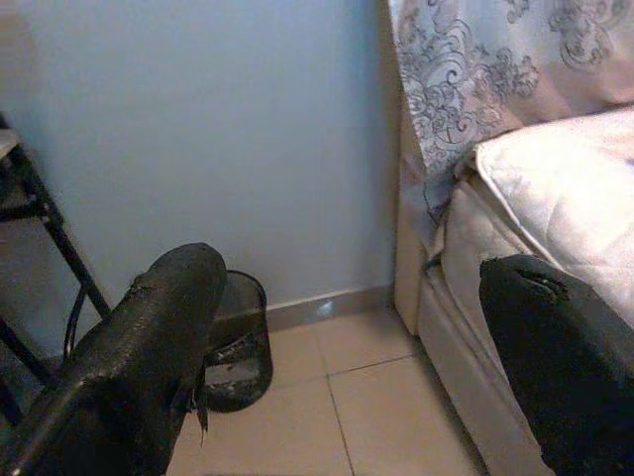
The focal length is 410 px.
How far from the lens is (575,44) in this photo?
2.118 feet

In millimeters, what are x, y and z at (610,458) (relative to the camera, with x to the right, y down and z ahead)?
(45, 34, 62)

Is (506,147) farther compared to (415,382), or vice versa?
(415,382)

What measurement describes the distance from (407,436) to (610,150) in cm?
64.6

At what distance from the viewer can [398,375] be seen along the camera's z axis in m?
0.935

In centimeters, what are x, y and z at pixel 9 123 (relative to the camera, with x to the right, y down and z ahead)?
(-55.0, -20.2, 70.9)

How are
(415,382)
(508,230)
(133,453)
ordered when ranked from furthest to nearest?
(415,382)
(508,230)
(133,453)

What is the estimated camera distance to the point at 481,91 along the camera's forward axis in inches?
25.46

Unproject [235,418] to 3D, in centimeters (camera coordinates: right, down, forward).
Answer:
(-19.2, 40.9, 90.6)

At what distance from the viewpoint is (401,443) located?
0.831m

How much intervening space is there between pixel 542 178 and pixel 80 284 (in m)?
0.851

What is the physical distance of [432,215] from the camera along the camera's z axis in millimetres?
778

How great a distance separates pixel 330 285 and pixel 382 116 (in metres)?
0.439

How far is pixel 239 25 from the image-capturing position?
0.710 metres

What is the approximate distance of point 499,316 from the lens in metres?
0.090

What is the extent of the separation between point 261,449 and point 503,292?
0.898 meters

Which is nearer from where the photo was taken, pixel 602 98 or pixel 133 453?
pixel 133 453

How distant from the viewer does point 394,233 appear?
1.001m

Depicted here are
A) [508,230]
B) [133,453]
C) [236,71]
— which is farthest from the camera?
[236,71]

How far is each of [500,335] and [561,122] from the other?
726 millimetres

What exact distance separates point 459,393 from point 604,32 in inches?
27.54

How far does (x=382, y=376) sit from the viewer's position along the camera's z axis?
94.1 cm

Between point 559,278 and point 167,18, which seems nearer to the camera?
point 559,278
